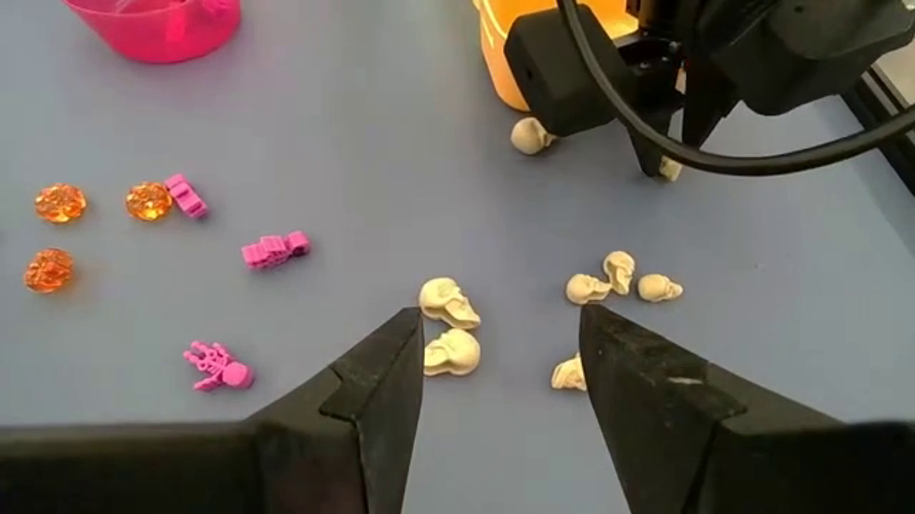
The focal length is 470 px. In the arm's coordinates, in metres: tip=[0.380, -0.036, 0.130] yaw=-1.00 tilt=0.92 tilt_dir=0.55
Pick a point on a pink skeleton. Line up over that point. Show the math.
Pink skeleton: at (230, 373)
Where the gripper would land: (468, 439)
Offset right in the image ≈ -0.114 m
Offset up in the image ≈ 0.026 m
Image right, in the arm's axes = (cos(yaw), sin(yaw)) = (cos(-1.00), sin(-1.00)) = (0.540, -0.841)
Image up, in the arm's axes = (-sin(yaw), cos(yaw)) = (0.841, 0.540)
Move = offset right × image right + offset up × image up = -0.114 × (0.540, -0.841) + 0.026 × (0.841, 0.540) = (-0.040, 0.110) m
Target = tip + move = (0.380, -0.036) + (-0.040, 0.110) = (0.340, 0.074) m
Distance to move = √((-0.040)² + 0.110²) = 0.117 m
Lined up before the move (within 0.02 m)? 0.117 ≥ 0.02, so no
